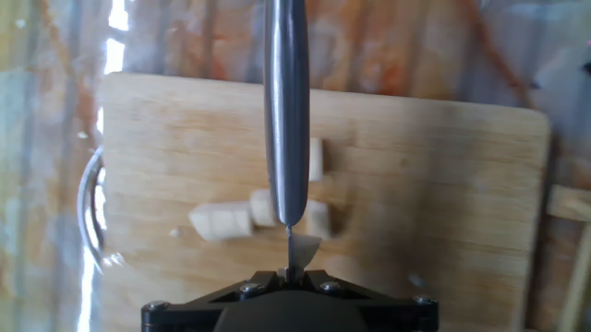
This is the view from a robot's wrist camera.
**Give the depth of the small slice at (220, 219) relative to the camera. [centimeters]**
30.2 cm

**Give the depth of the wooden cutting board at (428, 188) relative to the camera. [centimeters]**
29.9 cm

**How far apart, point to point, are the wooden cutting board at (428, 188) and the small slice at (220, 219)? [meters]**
0.151 m

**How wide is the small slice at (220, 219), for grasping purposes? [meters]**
0.027 m

